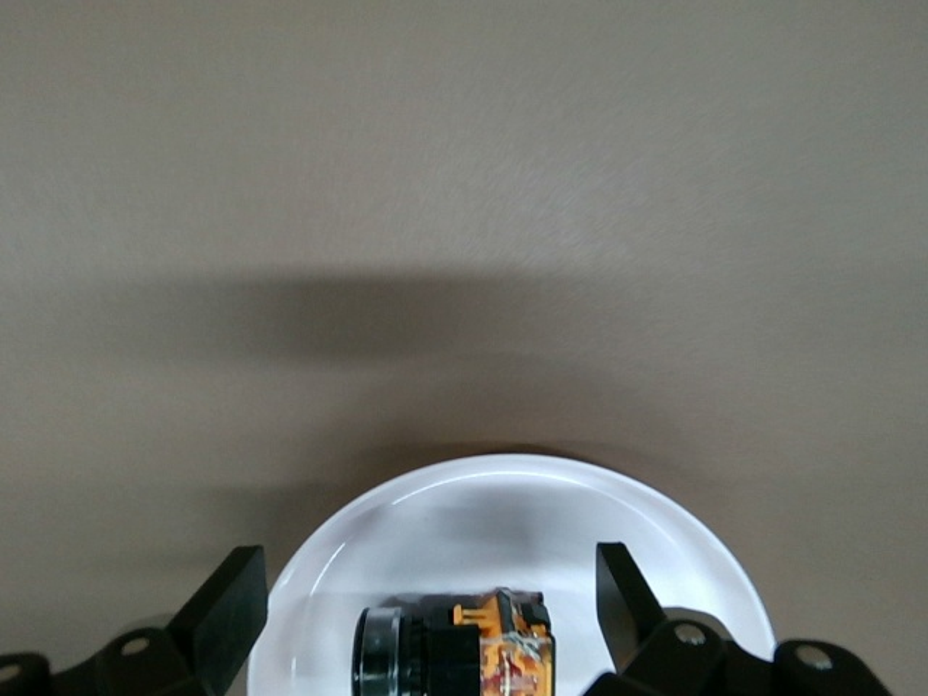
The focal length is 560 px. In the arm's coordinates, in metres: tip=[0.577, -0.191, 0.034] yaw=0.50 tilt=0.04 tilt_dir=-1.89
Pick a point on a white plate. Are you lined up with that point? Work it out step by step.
White plate: pixel (474, 525)
Spot straight below the gripper: (438, 507)
Offset right in the image ≈ 0.013 m
Offset up in the image ≈ -0.007 m
Image right, in the arm's axes = (cos(yaw), sin(yaw)) = (cos(0.50), sin(0.50)) = (0.878, 0.479)
Image up, in the arm's axes = (-sin(yaw), cos(yaw)) = (-0.479, 0.878)
Move = offset right × image right + offset up × image up = 0.013 × (0.878, 0.479) + (-0.007) × (-0.479, 0.878) = (0.015, 0.000) m
Goal = tip + move = (0.577, -0.191) + (0.015, 0.000) = (0.592, -0.191) m
Distance to move = √(0.015² + 0.000²) = 0.015 m
Lined up (within 0.02 m)? 0.015 < 0.02, so yes
